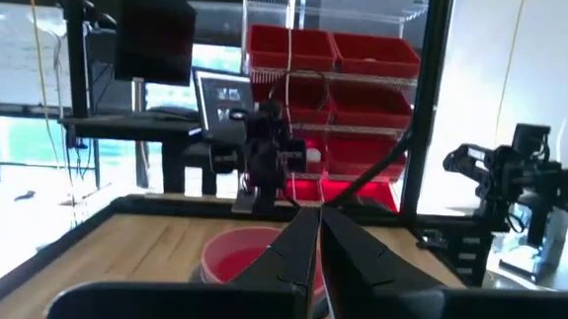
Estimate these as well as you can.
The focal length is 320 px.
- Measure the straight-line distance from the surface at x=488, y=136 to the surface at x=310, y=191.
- approximately 165.7 cm
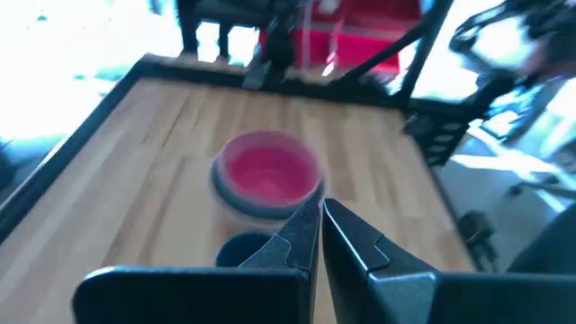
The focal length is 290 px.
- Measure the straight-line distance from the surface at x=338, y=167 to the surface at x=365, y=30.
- approximately 177.3 cm
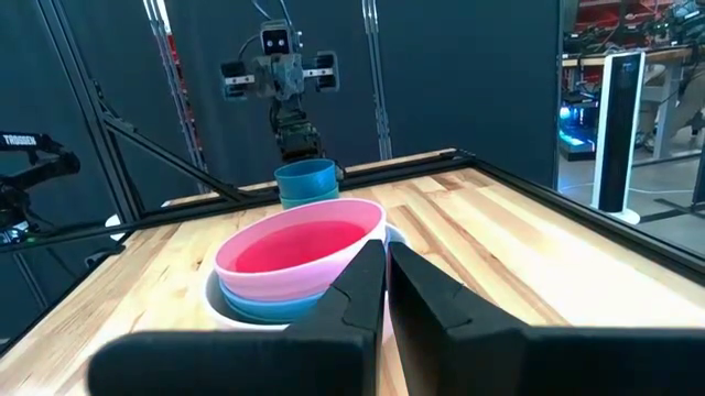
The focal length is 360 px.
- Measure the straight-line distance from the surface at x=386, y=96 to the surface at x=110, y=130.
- approximately 121.2 cm
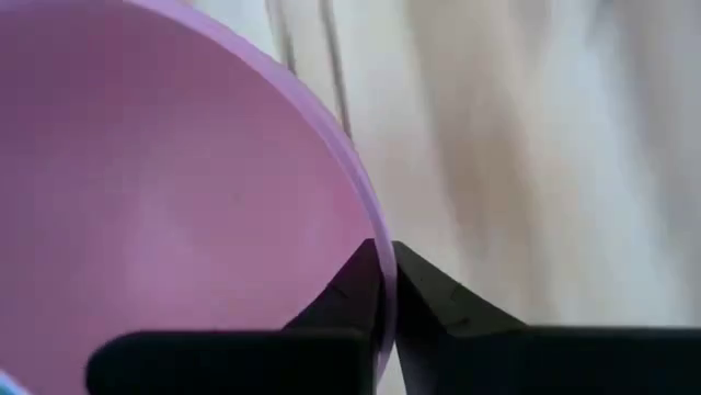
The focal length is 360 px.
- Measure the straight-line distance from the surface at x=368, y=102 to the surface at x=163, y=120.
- approximately 15.1 cm
